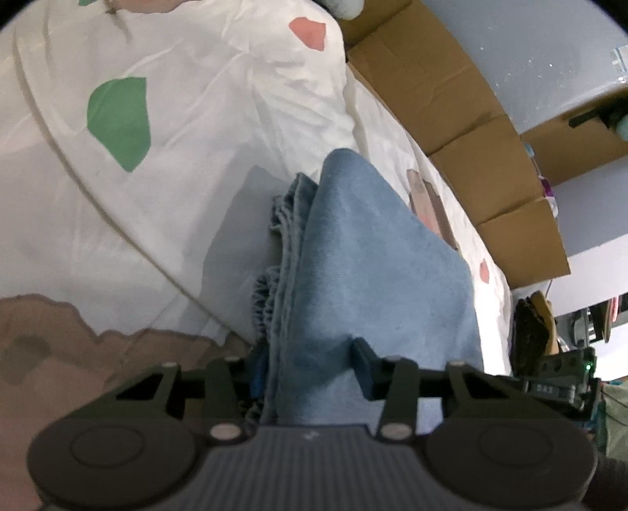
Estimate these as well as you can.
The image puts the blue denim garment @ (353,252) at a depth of 15 cm.
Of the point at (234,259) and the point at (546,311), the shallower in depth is the point at (234,259).
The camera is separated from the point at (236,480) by 4 cm.
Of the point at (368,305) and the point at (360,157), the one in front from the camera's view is the point at (368,305).
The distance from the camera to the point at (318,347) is 12 cm.
